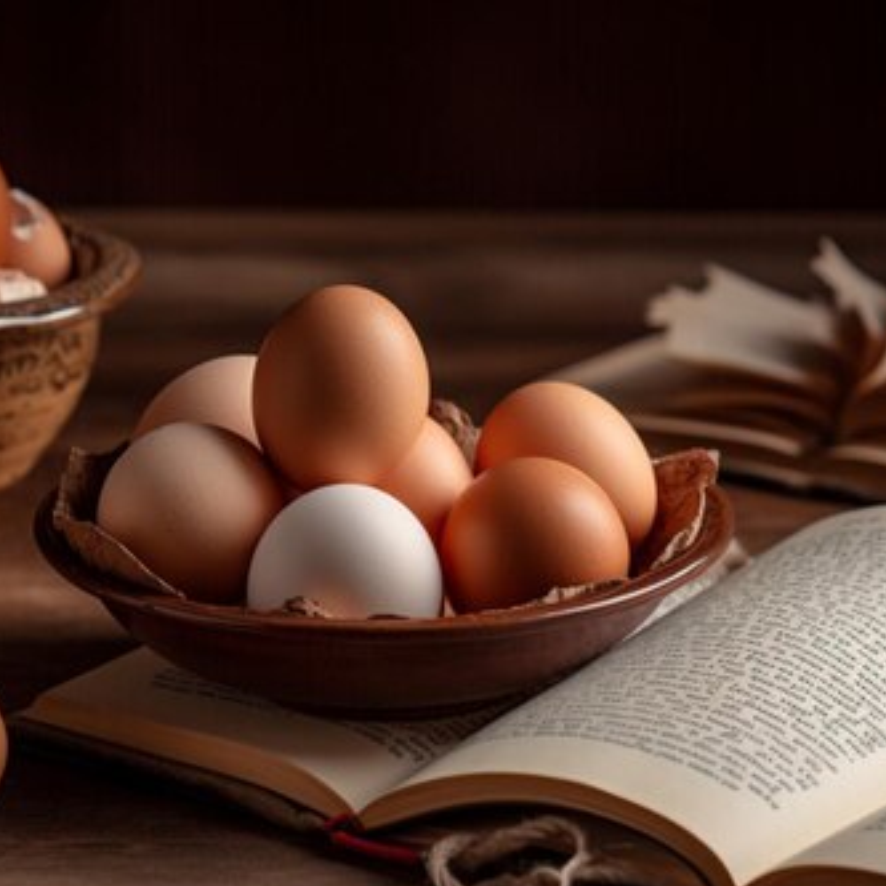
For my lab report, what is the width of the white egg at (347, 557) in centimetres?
A grasp on the white egg at (347, 557) requires a jaw opening of about 4.5 centimeters.
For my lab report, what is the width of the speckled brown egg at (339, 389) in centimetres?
A grasp on the speckled brown egg at (339, 389) requires a jaw opening of about 4.5 centimeters.
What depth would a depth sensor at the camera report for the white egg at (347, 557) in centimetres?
The depth of the white egg at (347, 557) is 87.5 centimeters.
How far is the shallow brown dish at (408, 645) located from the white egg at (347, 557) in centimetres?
From the shallow brown dish at (408, 645) to the white egg at (347, 557) it is 2.9 centimeters.
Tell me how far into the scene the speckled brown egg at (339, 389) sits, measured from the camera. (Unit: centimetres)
The camera's distance to the speckled brown egg at (339, 389) comes out to 90.2 centimeters.
